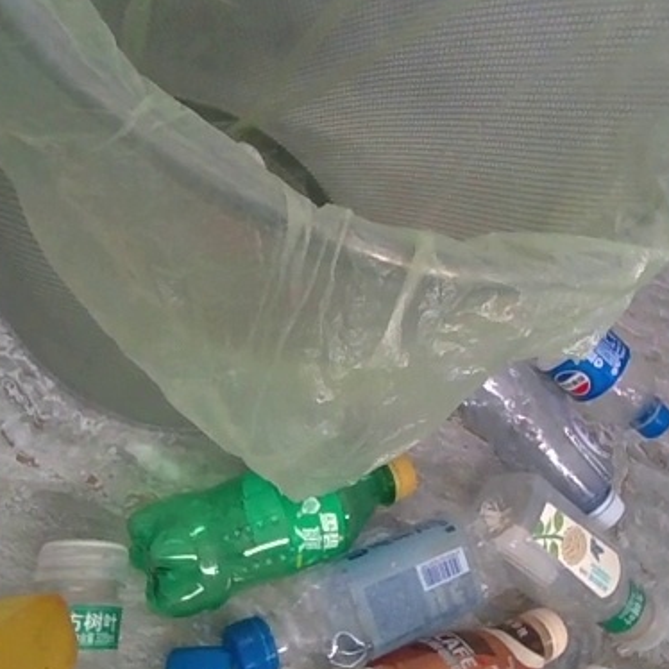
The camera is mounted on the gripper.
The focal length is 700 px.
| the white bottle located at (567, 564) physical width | 2 in. |
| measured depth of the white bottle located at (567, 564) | 17 in. |
